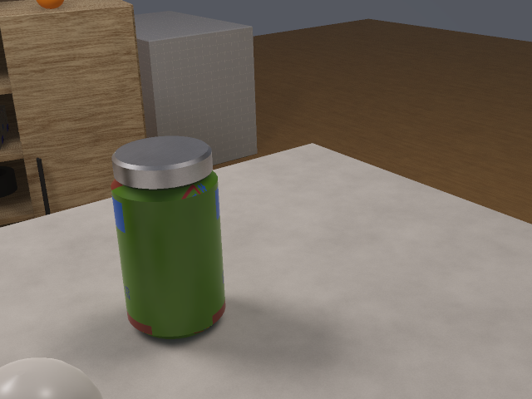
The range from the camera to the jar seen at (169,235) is thirty-nine centimetres.
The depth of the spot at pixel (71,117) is one hundred fifty-four centimetres.
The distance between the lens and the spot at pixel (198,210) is thirty-nine centimetres.
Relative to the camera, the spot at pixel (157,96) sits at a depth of two hundred fifty-three centimetres.
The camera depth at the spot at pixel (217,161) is two hundred seventy-nine centimetres.
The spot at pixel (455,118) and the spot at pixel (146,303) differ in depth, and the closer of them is the spot at pixel (146,303).
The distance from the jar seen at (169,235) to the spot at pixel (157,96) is two hundred twenty-one centimetres.
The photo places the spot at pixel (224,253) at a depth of fifty-three centimetres.
